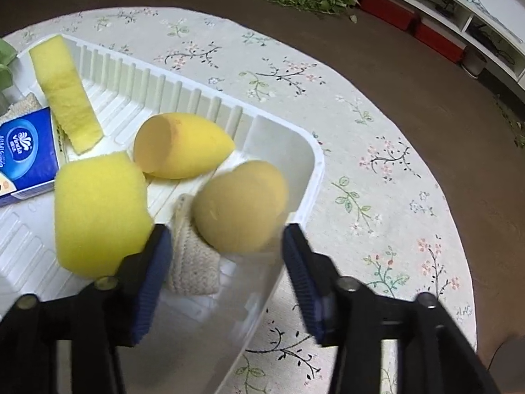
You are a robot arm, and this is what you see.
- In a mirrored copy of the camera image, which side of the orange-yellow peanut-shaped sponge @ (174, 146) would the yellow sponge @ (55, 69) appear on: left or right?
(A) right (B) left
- A
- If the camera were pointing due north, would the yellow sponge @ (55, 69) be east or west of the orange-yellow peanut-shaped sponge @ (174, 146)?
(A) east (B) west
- B
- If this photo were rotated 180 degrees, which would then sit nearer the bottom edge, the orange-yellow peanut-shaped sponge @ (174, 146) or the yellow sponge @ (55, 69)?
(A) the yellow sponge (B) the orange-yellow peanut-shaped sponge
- A
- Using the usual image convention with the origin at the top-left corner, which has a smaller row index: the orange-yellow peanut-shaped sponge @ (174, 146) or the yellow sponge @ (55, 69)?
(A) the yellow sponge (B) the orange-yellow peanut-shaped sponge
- A
